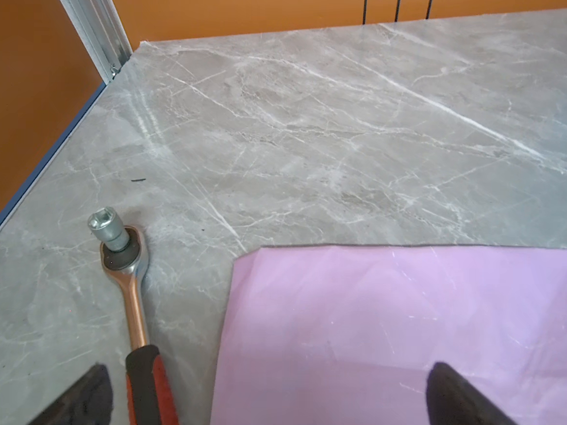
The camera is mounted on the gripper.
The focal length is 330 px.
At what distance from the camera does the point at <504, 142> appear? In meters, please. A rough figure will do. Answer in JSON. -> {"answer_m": 0.24}
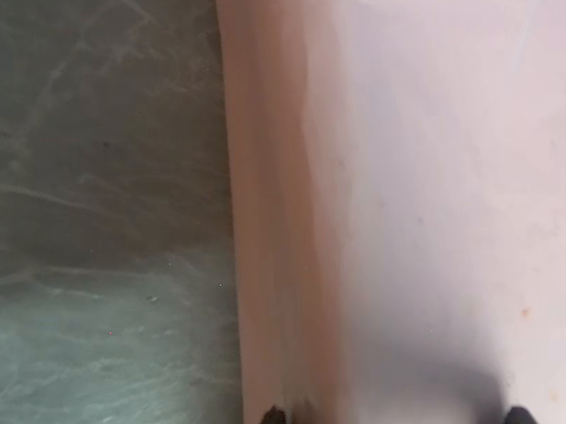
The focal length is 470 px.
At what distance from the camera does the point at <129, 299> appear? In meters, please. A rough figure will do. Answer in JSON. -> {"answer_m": 0.15}
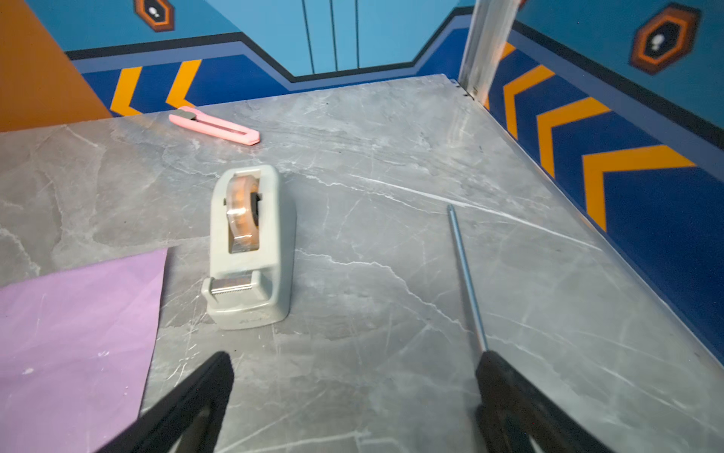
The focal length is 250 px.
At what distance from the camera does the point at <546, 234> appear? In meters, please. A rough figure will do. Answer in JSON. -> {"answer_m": 0.22}
